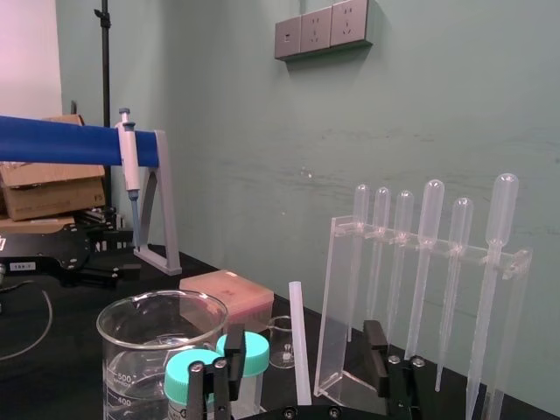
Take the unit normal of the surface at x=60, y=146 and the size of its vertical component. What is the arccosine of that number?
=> 76 degrees
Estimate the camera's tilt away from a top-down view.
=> 81 degrees
